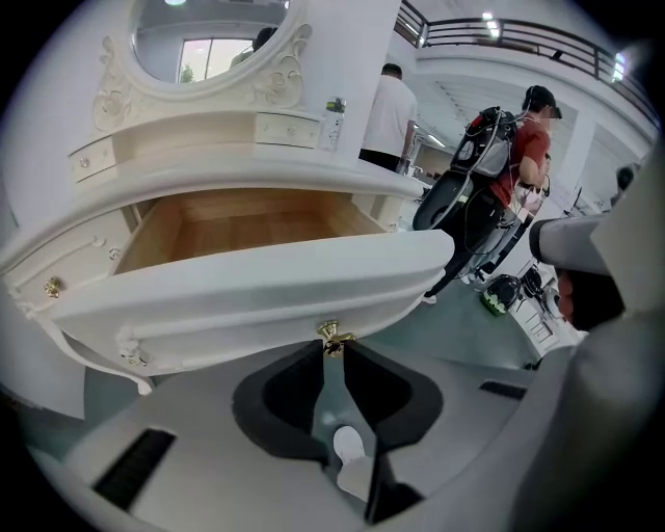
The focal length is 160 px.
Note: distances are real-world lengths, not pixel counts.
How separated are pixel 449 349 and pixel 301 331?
116.8 cm

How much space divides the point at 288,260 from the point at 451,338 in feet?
4.17

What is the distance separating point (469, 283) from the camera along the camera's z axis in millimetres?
1442

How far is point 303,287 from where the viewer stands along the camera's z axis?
0.324ft

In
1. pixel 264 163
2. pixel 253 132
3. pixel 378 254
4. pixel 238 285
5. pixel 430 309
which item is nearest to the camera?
pixel 238 285

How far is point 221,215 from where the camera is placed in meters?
0.26

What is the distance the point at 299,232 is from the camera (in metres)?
0.28

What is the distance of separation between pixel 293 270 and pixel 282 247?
0.061ft

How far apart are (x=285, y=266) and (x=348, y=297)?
1.98 inches

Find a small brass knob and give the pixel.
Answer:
[331, 335]

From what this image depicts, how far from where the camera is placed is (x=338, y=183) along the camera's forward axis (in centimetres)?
17.9

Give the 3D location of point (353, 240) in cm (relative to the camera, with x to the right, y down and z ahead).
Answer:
(1.5, -1.9, 11.3)

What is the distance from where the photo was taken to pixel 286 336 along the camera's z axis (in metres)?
0.12

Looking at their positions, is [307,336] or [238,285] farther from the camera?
[307,336]

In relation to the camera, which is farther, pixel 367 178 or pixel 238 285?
pixel 367 178

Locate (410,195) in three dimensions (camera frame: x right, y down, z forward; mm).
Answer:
(155, -141, 276)

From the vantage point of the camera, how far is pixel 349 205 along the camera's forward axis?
26.8 centimetres

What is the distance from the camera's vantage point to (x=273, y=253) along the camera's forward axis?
0.326 feet
